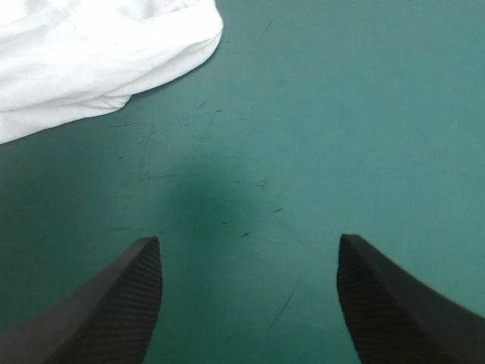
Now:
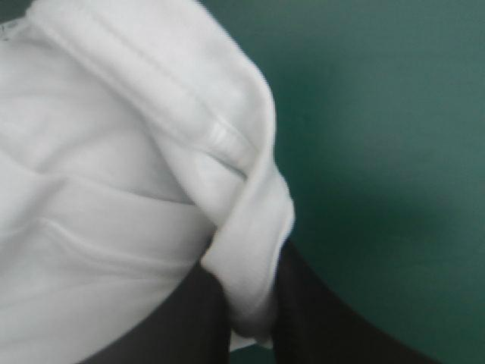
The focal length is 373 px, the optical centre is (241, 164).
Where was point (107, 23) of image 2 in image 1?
out of view
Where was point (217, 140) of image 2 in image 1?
out of view
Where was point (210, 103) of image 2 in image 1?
out of view
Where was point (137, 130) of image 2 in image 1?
out of view
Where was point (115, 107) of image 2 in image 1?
out of view
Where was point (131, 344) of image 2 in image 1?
on the gripper
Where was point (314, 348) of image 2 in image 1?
on the gripper
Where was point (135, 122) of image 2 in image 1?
out of view
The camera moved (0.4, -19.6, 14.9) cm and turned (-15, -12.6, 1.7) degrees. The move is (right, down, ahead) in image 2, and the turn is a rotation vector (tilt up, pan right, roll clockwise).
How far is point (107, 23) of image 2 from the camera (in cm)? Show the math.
Same point in image 1: out of view, so can't triangulate
Depth by eye ≈ 10.2 cm
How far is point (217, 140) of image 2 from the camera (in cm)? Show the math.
Same point in image 1: out of view, so can't triangulate
Depth by eye ≈ 10.5 cm
